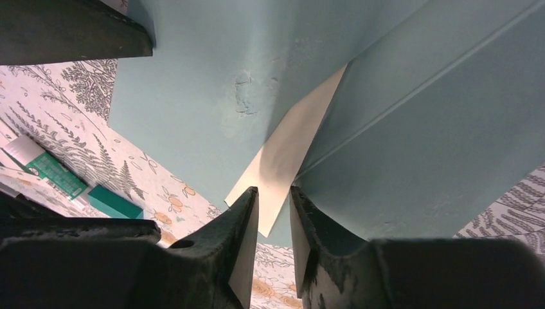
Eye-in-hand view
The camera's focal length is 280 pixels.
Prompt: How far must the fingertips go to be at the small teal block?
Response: about 7.5 inches

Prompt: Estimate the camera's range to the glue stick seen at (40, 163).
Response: about 9.7 inches

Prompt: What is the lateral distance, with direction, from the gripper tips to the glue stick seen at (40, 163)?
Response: left: 8.2 inches

